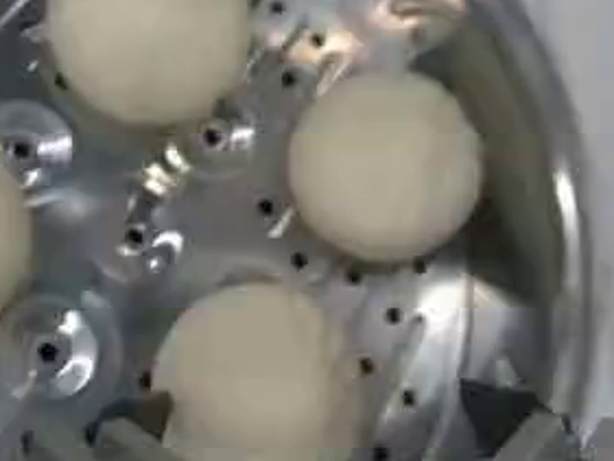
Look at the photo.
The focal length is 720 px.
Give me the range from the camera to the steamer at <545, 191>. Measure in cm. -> That's 25.7 cm.
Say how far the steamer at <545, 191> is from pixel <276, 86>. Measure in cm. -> Best guess: 11.4 cm.
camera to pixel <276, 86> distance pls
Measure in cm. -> Around 29.3 cm.
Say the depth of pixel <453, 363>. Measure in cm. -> Around 28.3 cm.
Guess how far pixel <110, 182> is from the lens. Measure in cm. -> Somewhere near 26.2 cm.
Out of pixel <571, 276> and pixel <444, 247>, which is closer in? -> That would be pixel <571, 276>.
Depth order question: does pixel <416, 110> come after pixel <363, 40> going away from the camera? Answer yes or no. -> No.
